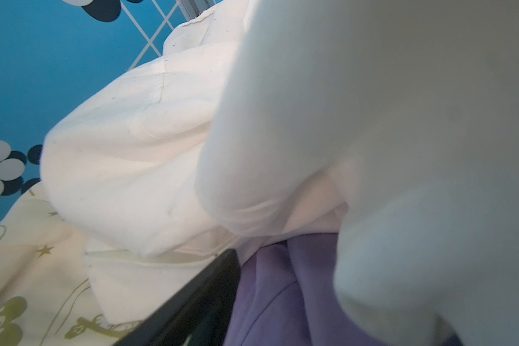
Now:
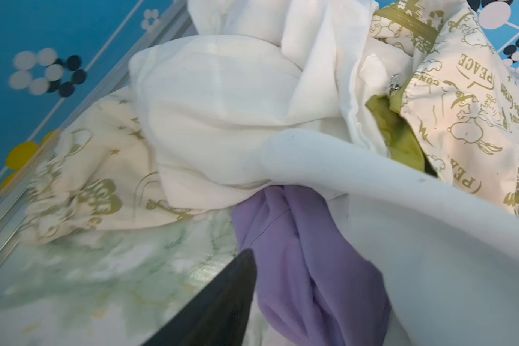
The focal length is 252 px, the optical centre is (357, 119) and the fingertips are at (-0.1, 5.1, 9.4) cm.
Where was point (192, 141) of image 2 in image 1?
[107, 194]
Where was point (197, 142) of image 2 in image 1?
[115, 194]
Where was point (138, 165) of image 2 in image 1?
[77, 265]
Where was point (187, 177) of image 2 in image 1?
[123, 264]
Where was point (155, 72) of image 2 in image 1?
[71, 114]
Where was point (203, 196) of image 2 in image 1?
[153, 291]
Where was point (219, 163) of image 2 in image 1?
[144, 218]
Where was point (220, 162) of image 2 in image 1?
[145, 216]
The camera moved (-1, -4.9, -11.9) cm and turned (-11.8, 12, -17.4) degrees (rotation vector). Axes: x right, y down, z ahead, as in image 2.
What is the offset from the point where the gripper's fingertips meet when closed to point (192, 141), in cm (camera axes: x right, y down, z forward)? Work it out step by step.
Match in image 1: (107, 194)
Lens distortion: small
With the camera's turn undone = (107, 194) rotated by (11.8, -12, 17.4) degrees = (-30, 46)
Parallax in x = -30 - 192 = -222 px
Pixels from centre = -30 - 357 = -387 px
Depth = (focal length * move right - pixels from centre * move ahead) / parallax = (252 * (-1) - (-387) * (-11.9)) / (-222) = (-252 - 4605.3) / (-222) = -4857.3 / (-222) = 21.9 cm
Right of the camera = (x - centre x) * depth / focal length = (192 - 357) * 21.9 / 252 = -14.3 cm
Down from the camera = (y - centre y) * depth / focal length = (141 - 119) * 21.9 / 252 = 1.9 cm
From the fingertips = (right, down, depth) - fingertips = (-14.3, 1.9, 21.9) - (-0.1, 5.1, 9.4) = (-14.2, -3.2, 12.5) cm
Between the fingers? no
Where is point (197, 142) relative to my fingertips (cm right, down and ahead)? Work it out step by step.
Match in image 1: (115, 194)
Lens distortion: small
With the camera's turn undone = (115, 194) rotated by (11.8, -12, 17.4) degrees = (-17, 49)
Parallax in x = -17 - 197 = -214 px
Pixels from centre = -17 - 357 = -374 px
Depth = (focal length * move right - pixels from centre * move ahead) / parallax = (252 * (-1) - (-374) * (-11.9)) / (-214) = (-252 - 4450.6) / (-214) = -4702.6 / (-214) = 22.0 cm
Right of the camera = (x - centre x) * depth / focal length = (197 - 357) * 22.0 / 252 = -14.0 cm
Down from the camera = (y - centre y) * depth / focal length = (142 - 119) * 22.0 / 252 = 2.0 cm
From the fingertips = (right, down, depth) - fingertips = (-14.0, 2.0, 22.0) - (-0.1, 5.1, 9.4) = (-13.9, -3.1, 12.6) cm
Between the fingers? no
